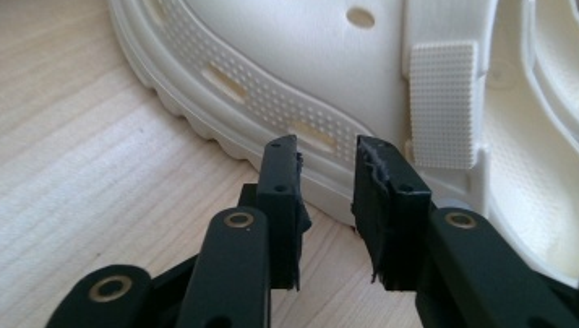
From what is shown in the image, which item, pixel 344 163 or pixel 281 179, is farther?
pixel 344 163

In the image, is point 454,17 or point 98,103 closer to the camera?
point 454,17

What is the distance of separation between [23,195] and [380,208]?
0.395 ft

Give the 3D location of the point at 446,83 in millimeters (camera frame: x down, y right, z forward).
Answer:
(-25, 48, 107)

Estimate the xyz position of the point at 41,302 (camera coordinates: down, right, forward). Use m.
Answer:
(0.046, -0.082, 0.116)

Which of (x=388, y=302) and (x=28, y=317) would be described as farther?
(x=388, y=302)

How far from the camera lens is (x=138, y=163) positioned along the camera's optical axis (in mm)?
140

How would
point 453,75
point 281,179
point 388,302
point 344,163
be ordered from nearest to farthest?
point 281,179 → point 453,75 → point 344,163 → point 388,302

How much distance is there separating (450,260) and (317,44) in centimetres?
8.0

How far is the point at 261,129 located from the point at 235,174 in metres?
0.03

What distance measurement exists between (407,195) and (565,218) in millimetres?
146

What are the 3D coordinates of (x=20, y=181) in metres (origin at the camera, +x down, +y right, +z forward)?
(0.006, -0.094, 0.123)

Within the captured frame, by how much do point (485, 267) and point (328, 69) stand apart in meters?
0.08

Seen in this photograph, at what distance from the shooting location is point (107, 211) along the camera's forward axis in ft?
0.43

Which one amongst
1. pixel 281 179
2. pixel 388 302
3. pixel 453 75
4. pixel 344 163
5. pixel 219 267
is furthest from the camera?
pixel 388 302

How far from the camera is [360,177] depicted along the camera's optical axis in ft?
0.32

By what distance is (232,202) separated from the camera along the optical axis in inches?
5.87

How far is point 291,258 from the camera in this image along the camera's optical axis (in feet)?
0.27

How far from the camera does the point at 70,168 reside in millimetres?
130

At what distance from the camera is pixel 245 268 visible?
6.0cm

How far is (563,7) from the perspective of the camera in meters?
0.20

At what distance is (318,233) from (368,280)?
0.03 meters

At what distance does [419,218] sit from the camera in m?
0.08
